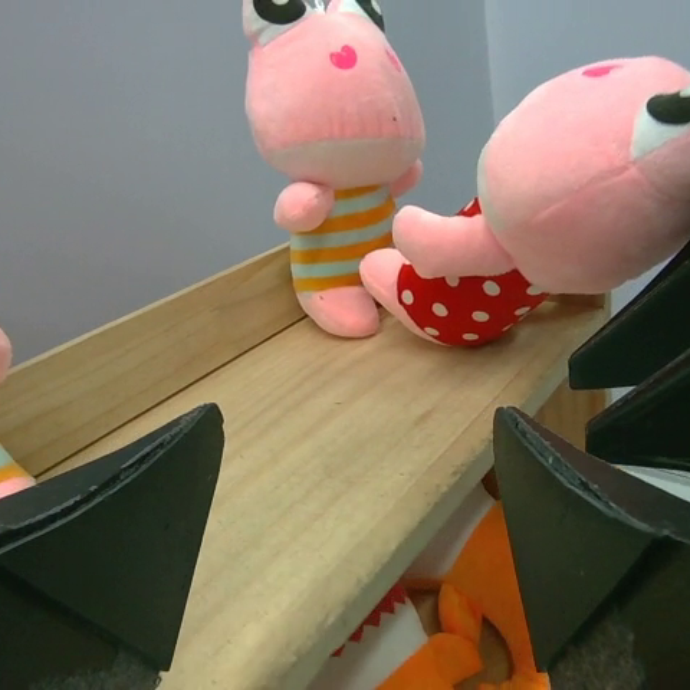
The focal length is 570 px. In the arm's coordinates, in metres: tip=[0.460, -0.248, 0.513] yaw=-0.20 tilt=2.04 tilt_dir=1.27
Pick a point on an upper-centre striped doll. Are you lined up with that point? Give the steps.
Upper-centre striped doll: pixel (334, 114)
Where the gripper would land if it went straight down: (403, 606)
Offset right in the picture ≈ -0.007 m
Offset up in the picture ≈ 0.191 m
Picture right, in the arm's axes = (cos(yaw), sin(yaw)) = (cos(-0.20), sin(-0.20)) = (0.980, -0.199)
Picture up, in the arm's axes = (-sin(yaw), cos(yaw)) = (0.199, 0.980)
Move = offset right × picture right + offset up × picture up = -0.007 × (0.980, -0.199) + 0.191 × (0.199, 0.980) = (0.031, 0.189) m
New position = tip + move = (0.460, -0.248) + (0.031, 0.189) = (0.491, -0.059) m
Length of the move = √(0.031² + 0.189²) = 0.192 m
Lined up (within 0.02 m)? 0.192 ≥ 0.02, so no
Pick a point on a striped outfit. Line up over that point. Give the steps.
Striped outfit: pixel (328, 255)
Where the gripper would land if it went straight down: (403, 606)
Offset right in the picture ≈ -0.029 m
Offset up in the picture ≈ 0.210 m
Picture right, in the arm's axes = (cos(yaw), sin(yaw)) = (cos(-0.20), sin(-0.20)) = (0.980, -0.199)
Picture up, in the arm's axes = (-sin(yaw), cos(yaw)) = (0.199, 0.980)
Move = offset right × picture right + offset up × picture up = -0.029 × (0.980, -0.199) + 0.210 × (0.199, 0.980) = (0.013, 0.212) m
New position = tip + move = (0.460, -0.248) + (0.013, 0.212) = (0.473, -0.036) m
Length of the move = √(0.013² + 0.212²) = 0.212 m
Lined up before the move (within 0.02 m)? 0.212 ≥ 0.02, so no
